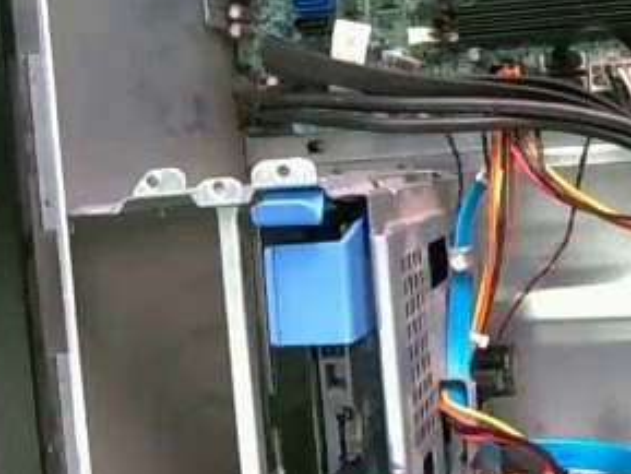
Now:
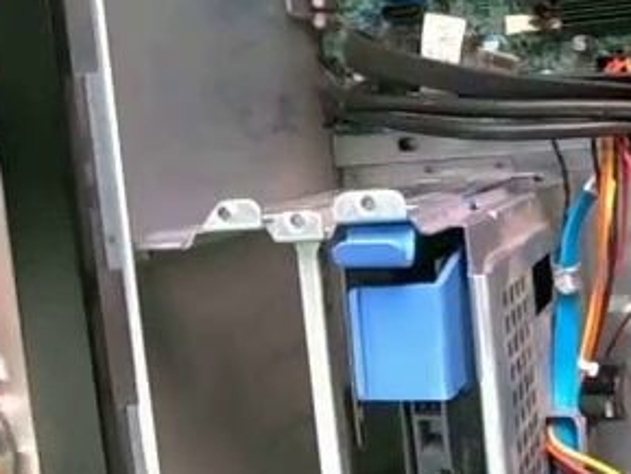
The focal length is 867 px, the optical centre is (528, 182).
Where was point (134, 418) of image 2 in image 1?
[63, 365]
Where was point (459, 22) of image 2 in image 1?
[366, 29]
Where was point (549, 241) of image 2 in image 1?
[444, 225]
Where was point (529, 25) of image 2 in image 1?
[429, 36]
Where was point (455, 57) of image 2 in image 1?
[361, 60]
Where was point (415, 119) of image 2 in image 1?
[326, 114]
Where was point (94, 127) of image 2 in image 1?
[34, 102]
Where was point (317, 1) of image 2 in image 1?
[234, 12]
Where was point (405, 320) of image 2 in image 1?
[314, 273]
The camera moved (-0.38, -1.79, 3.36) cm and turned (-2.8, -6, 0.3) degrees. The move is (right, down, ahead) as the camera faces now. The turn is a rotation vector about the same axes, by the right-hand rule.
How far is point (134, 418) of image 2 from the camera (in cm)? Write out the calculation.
Match in image 1: (63, 365)
Lens distortion: small
Without the rotation = (63, 365) rotated by (2.8, 6, -0.3) degrees = (178, 316)
Disparity in y = 316 - 418 = -102 px
Pixels from centre = 316 - 182 = 134 px
Depth = (focal length · move down - pixels from centre · move ahead) / disparity = (867 · (-1.79) - 134 · 3.36) / (-102) = (-1551.93 - 450.24) / (-102) = -2002.17 / (-102) = 19.6 cm
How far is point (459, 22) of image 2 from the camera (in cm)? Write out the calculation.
Match in image 1: (366, 29)
Lens distortion: small
Without the rotation = (366, 29) rotated by (2.8, 6, -0.3) degrees = (456, -12)
Disparity in y = -12 - 22 = -34 px
Pixels from centre = -12 - 182 = -194 px
Depth = (focal length · move down - pixels from centre · move ahead) / disparity = (867 · (-1.79) - (-194) · 3.36) / (-34) = (-1551.93 - (-651.84)) / (-34) = -900.09 / (-34) = 26.5 cm
